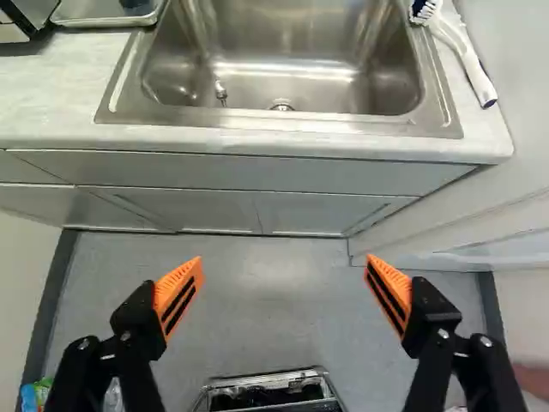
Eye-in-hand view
From the camera's point of view, is the brush at x=468, y=63 more than 20 centimeters away? (yes/no)
Answer:
yes
Find the depth of the gray floor at x=266, y=284. Report lengths in cm.
Answer:
About 107.0 centimeters from the camera.
how far apart the brush at x=468, y=63 and the tray at x=81, y=16
Report lengths in cm.
Answer:
Estimated: 79.4 centimeters.
How far away from the viewer does the steel sink at x=129, y=103 sit in cm?
Answer:
Roughly 35.5 centimeters from the viewpoint.
Let me check the distance from the steel sink at x=129, y=103 to the gray floor at x=266, y=284. Report lengths in cm.
Answer:
approx 92.7 centimeters
What distance separates the tray at x=81, y=16 from the camera in cm?
Answer:
Its depth is about 40.0 centimeters.
From where this photo was taken, how far away is the spot at pixel x=370, y=279 in cm?
Answer:
17.0 centimeters from the camera.
